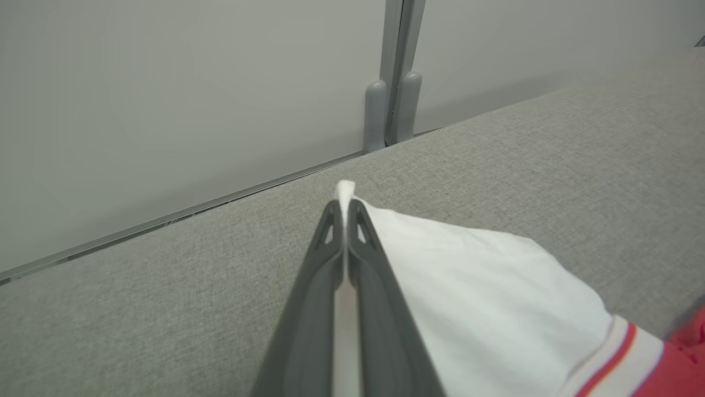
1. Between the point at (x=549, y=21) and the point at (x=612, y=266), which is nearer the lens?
the point at (x=612, y=266)
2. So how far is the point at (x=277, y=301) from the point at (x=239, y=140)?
36.4 centimeters
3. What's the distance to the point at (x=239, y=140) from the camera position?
44.4 centimeters
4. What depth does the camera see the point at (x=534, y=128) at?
22.8 centimeters
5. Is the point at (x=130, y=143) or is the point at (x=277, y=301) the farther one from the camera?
the point at (x=130, y=143)
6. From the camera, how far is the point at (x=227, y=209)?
19.3 centimeters
